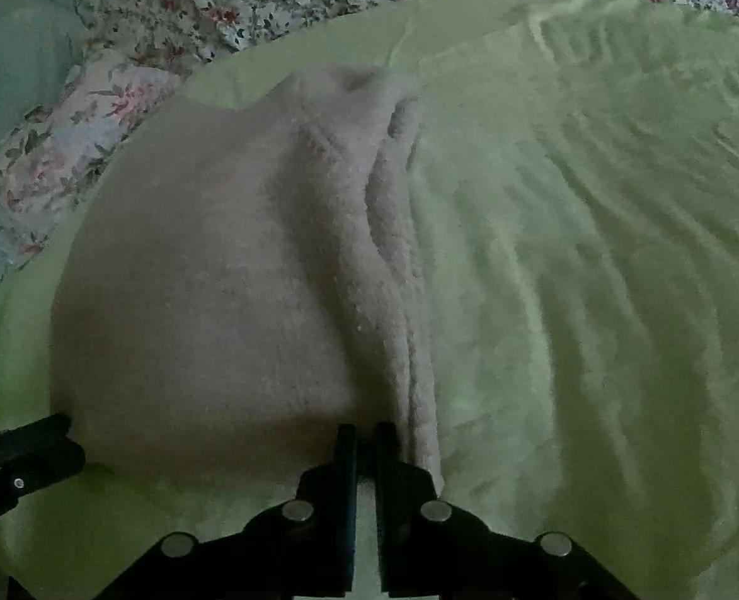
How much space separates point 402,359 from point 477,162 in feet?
0.43

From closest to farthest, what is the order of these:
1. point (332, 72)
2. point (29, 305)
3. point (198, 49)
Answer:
point (332, 72)
point (29, 305)
point (198, 49)

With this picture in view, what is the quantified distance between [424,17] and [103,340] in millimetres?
430

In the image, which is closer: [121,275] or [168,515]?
[168,515]

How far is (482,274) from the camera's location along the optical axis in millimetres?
154

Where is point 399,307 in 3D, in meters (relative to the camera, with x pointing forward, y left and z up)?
(0.127, -0.010, -0.002)

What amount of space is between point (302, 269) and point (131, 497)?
134 mm

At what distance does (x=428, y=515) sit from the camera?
74mm

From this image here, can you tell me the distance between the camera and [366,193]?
0.502 feet

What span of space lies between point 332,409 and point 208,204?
0.10 meters

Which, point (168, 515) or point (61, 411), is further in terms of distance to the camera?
point (61, 411)

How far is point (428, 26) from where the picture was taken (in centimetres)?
33.2

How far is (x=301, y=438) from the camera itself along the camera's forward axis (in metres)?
0.12

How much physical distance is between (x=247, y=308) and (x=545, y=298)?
4.40 inches

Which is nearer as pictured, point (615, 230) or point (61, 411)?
point (615, 230)

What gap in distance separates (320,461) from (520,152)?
0.18 meters

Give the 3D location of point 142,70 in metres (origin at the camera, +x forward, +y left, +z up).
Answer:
(0.490, 0.378, 0.403)

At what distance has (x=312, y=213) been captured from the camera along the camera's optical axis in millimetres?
141

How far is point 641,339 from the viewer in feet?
0.37

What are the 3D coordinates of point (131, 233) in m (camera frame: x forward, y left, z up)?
(0.161, 0.114, 0.035)

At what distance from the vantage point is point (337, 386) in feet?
0.41

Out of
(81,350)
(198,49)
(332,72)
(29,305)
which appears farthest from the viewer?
(198,49)

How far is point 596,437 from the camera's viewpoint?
10.1cm
